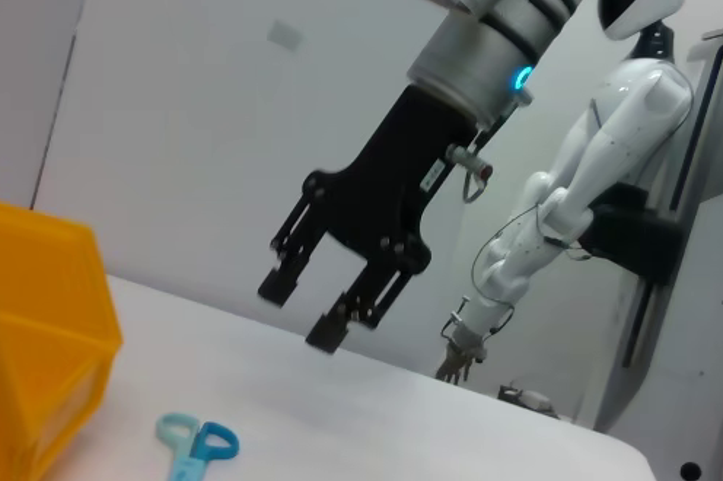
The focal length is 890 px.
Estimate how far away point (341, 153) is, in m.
0.831
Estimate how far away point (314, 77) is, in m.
0.831
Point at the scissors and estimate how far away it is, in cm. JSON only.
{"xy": [180, 432], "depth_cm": 57.0}
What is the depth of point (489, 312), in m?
2.005
